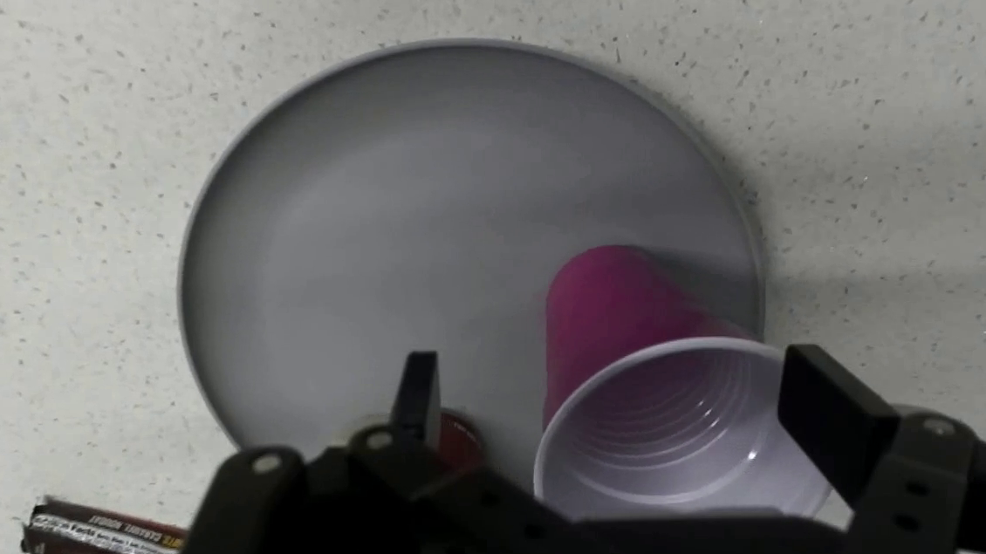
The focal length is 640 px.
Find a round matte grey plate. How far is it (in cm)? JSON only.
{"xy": [460, 159], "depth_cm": 27.1}
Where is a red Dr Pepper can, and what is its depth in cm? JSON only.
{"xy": [468, 449], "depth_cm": 32.6}
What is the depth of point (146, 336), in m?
0.312
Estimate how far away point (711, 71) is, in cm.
25.5
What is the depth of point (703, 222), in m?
0.281
